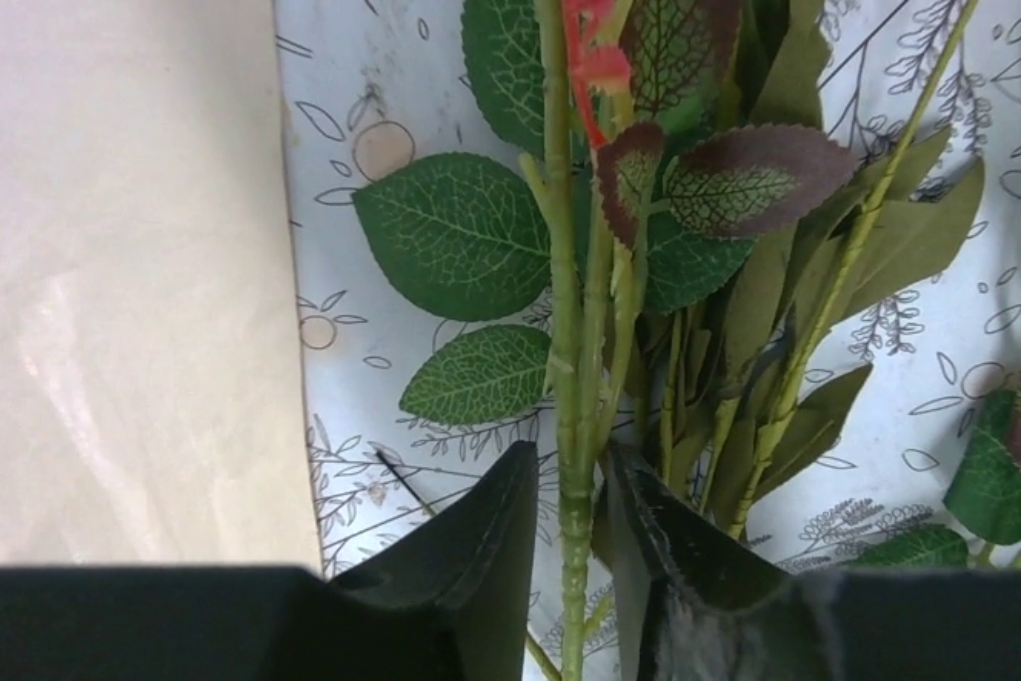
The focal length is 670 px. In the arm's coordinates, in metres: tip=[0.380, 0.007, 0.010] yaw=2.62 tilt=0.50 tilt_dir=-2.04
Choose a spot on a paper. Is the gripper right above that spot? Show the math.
Paper: pixel (109, 372)
Going straight down, the gripper lands at: (571, 458)
Gap right in the image ≈ -0.106 m
Gap up in the image ≈ 0.018 m
Image right, in the arm's axes = (cos(yaw), sin(yaw)) = (cos(2.62), sin(2.62)) = (-0.867, 0.498)
Image up, in the arm's axes = (-sin(yaw), cos(yaw)) = (-0.498, -0.867)
Move = gap right × image right + gap up × image up = -0.106 × (-0.867, 0.498) + 0.018 × (-0.498, -0.867) = (0.083, -0.068) m
Target = tip + move = (0.380, 0.007) + (0.083, -0.068) = (0.463, -0.061) m
Length of the move = √(0.083² + (-0.068)²) = 0.107 m
Lined up (within 0.02 m)? 0.107 ≥ 0.02, so no
